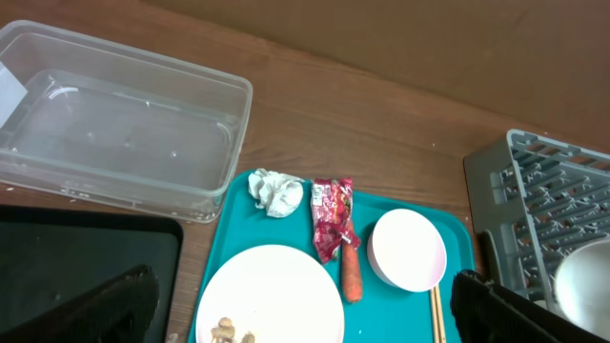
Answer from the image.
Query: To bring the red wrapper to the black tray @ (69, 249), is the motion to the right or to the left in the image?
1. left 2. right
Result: 1. left
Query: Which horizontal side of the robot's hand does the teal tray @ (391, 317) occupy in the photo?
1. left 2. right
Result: 2. right
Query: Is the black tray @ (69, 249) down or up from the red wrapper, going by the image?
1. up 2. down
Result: 2. down
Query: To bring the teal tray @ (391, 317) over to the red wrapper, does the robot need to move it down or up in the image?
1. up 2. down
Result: 1. up
